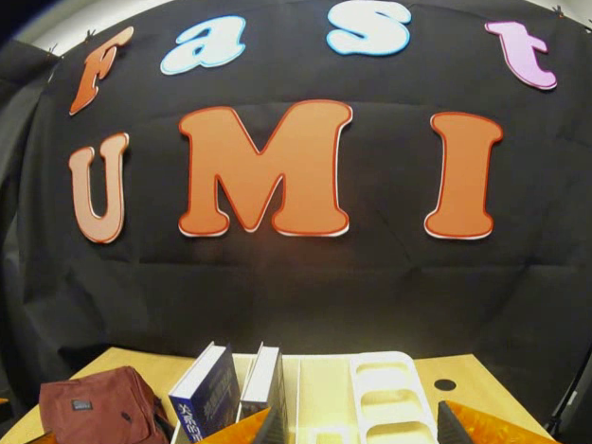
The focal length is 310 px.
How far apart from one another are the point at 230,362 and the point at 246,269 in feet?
0.86

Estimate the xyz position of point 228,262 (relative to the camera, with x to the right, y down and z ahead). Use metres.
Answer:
(-0.146, 0.094, 0.636)

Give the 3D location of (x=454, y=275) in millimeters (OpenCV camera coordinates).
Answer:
(346, 123, 591)

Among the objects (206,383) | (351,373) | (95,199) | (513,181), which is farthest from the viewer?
(95,199)

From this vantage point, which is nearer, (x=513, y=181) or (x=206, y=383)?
(x=206, y=383)

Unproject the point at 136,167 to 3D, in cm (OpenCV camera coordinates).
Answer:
(-36.6, -15.8, 61.8)

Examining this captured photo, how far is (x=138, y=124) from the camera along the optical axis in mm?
604

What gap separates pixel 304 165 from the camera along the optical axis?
0.58 metres

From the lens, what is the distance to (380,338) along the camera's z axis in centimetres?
64.6

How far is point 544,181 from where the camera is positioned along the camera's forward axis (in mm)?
530

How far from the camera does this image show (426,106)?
54.2 centimetres

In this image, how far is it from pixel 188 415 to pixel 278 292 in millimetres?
397

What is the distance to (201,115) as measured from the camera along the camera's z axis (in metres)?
0.58

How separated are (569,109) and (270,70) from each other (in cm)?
73.8

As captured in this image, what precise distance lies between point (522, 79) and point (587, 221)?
452mm

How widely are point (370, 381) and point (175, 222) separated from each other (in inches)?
20.66

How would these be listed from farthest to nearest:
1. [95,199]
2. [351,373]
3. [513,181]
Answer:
[95,199] > [513,181] > [351,373]

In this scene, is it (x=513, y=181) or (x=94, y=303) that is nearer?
(x=513, y=181)

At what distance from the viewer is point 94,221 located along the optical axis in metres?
0.66

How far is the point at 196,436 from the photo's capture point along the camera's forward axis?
25.8cm

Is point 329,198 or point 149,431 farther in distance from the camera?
point 329,198

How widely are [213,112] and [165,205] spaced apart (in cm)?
24.5

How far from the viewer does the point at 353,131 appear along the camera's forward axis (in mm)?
563
